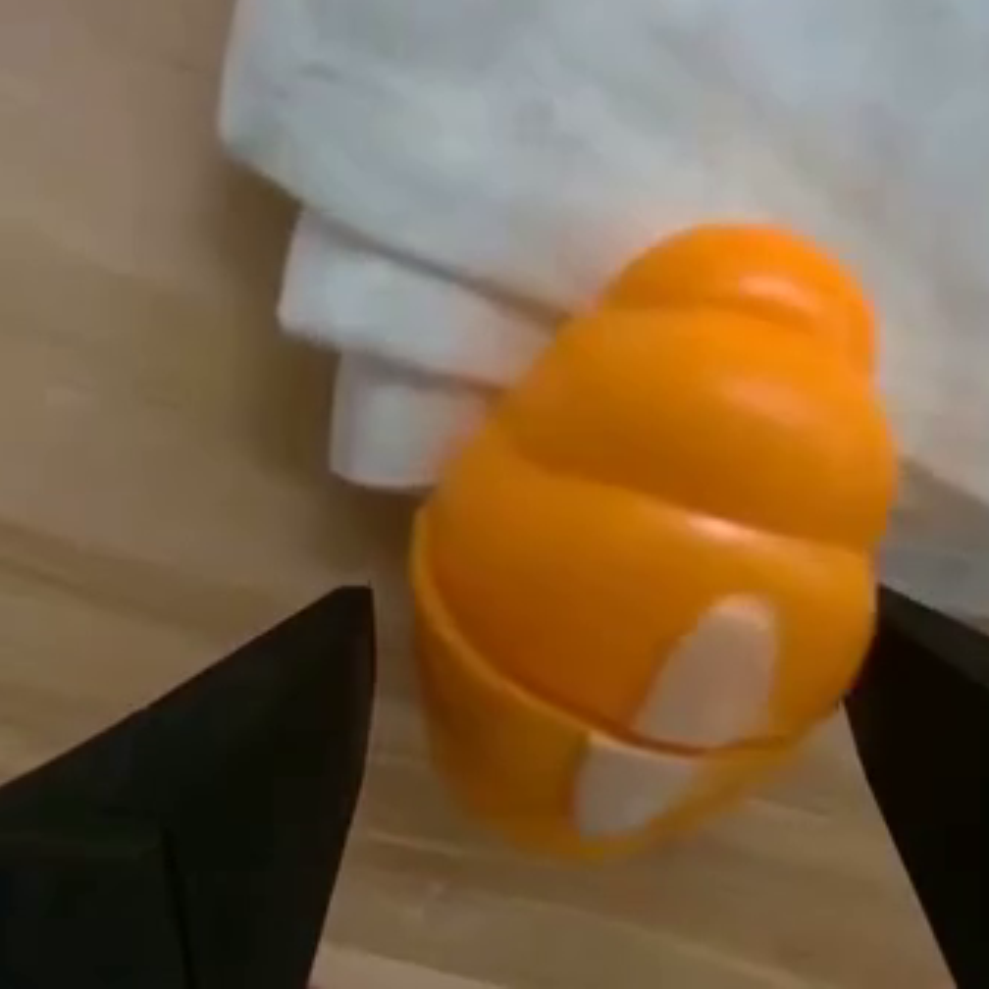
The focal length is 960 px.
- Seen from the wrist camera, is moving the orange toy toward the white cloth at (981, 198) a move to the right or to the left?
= right
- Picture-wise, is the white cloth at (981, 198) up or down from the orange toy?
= up
